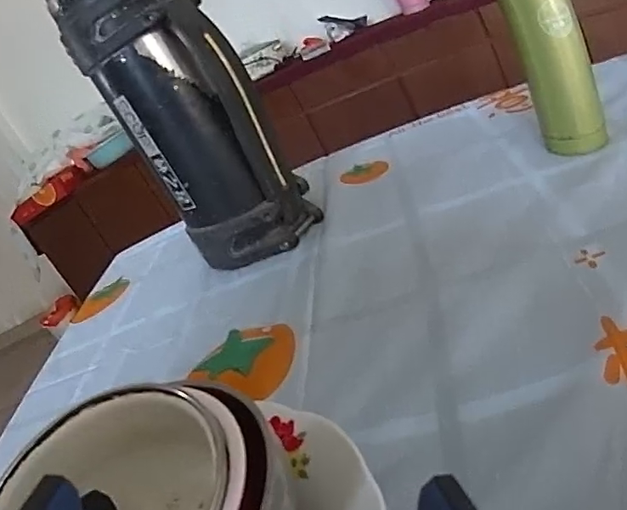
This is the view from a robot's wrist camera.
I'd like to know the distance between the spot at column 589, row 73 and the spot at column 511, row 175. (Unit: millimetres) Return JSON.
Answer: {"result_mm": 111}
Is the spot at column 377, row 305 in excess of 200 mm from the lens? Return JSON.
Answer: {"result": true}
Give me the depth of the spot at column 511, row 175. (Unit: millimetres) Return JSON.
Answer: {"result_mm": 398}
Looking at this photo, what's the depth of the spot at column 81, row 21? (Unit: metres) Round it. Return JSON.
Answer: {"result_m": 0.37}
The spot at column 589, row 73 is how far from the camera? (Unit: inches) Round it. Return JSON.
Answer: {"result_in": 14}
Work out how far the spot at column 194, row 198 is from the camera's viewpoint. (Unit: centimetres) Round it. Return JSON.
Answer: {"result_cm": 45}
